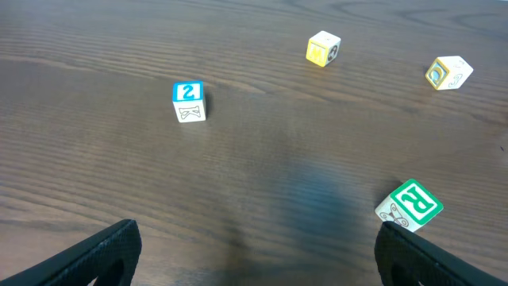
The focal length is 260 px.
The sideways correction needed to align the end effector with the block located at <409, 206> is 11.5cm right.
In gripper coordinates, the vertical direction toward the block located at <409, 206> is down.
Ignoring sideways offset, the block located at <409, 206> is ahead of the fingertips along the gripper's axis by 8.0cm.
